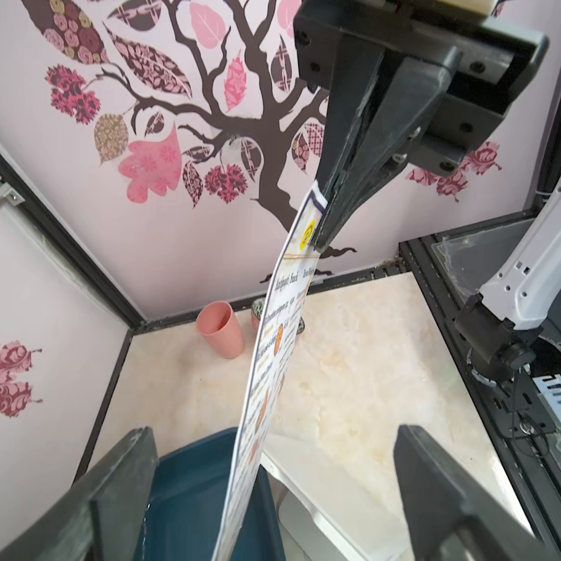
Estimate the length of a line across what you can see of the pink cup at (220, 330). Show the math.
True span ≈ 11.5 cm
Edge pixels: (208, 306), (234, 358)
Span in the image = √((234 − 208)² + (358 − 306)²) = 58 px
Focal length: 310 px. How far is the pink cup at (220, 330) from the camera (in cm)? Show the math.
Depth = focal length × true span / span in the image = 310 × 11.5 / 58 = 61.5 cm
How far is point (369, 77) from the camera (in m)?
0.139
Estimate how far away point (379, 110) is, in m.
0.138
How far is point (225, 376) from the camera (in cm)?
65.6
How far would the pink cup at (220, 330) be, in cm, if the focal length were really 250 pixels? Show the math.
Depth = focal length × true span / span in the image = 250 × 11.5 / 58 = 49.6 cm
